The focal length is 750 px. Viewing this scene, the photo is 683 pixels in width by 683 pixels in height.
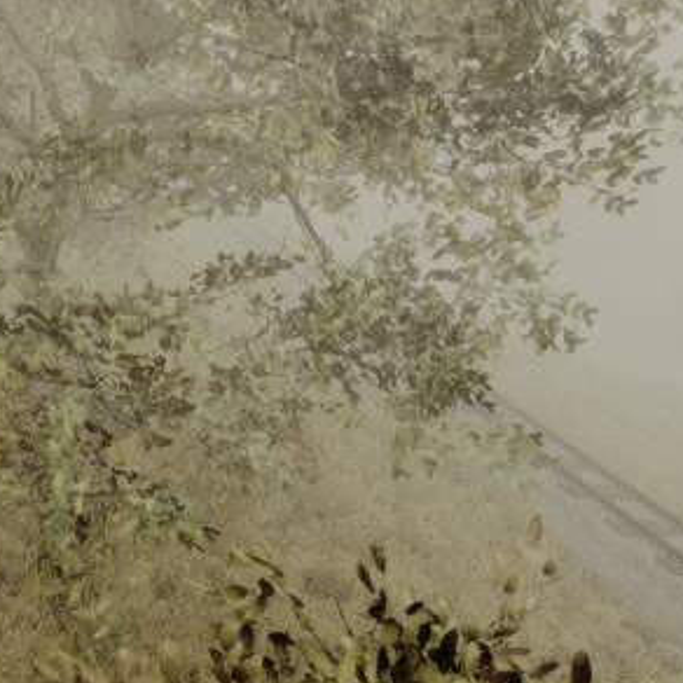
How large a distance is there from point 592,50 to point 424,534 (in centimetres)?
785

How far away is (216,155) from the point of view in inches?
362

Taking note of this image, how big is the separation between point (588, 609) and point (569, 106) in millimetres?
8601

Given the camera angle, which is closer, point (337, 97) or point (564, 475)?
point (337, 97)

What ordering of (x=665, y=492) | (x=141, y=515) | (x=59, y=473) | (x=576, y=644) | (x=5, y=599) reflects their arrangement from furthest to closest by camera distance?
(x=665, y=492), (x=576, y=644), (x=5, y=599), (x=141, y=515), (x=59, y=473)

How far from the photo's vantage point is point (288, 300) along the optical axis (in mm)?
20341

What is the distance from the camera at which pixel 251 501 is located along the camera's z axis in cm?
1026

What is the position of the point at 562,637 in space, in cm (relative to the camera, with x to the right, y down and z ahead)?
(276, 389, 1086)

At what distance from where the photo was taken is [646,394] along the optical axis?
28.0 m

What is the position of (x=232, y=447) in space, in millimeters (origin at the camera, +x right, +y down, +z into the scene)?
(-1179, 1104, 7768)

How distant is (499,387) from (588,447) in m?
2.85

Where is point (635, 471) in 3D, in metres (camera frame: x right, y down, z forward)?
(6.21, 2.83, 18.37)

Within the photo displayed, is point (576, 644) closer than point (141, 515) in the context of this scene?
No

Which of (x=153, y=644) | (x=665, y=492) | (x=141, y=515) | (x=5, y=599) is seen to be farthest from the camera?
(x=665, y=492)

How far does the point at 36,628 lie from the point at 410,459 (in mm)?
8309

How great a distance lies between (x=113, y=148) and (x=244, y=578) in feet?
18.3

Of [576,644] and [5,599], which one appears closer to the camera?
[5,599]

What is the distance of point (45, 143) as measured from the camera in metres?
4.65

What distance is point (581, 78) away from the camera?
5703 millimetres

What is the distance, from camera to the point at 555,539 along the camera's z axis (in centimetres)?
1274

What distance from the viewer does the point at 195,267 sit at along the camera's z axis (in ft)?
64.1
